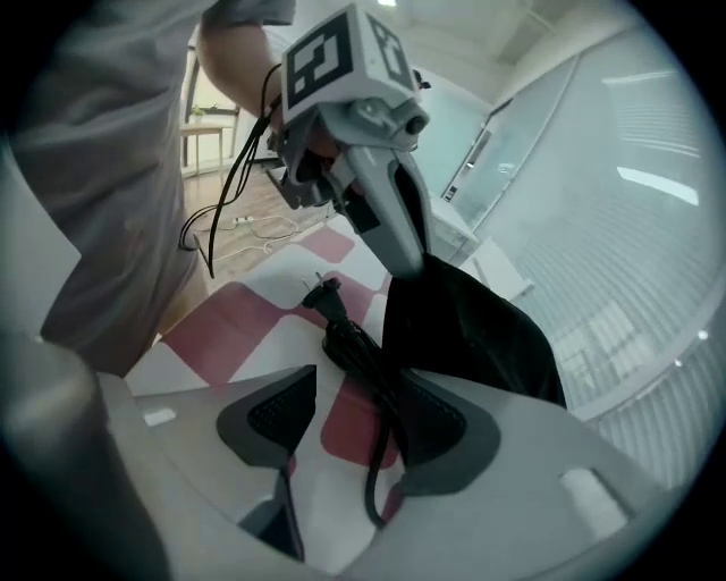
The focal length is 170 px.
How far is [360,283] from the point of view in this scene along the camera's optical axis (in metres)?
0.223

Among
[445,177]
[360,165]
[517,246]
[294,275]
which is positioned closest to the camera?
[360,165]

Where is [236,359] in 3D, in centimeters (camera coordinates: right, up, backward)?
(-9.5, -5.5, -10.8)

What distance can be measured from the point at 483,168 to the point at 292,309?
1911 millimetres

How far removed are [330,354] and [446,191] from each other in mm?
3075

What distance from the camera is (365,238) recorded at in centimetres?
11.7

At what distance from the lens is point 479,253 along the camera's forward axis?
640mm

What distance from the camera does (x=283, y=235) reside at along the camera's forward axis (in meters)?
1.491

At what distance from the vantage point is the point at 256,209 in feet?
5.264

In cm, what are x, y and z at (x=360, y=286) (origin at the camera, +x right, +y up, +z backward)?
(-0.3, 0.1, -21.8)

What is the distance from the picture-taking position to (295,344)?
0.137 m

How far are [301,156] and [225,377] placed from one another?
6.25 inches

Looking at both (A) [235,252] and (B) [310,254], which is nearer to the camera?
(B) [310,254]

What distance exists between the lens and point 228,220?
1.330 metres

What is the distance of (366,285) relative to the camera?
8.88 inches

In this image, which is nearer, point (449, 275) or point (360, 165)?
point (360, 165)

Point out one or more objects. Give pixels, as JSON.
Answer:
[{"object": "black cord", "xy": [361, 352]}]

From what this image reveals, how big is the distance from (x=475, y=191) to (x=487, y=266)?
3.588 feet
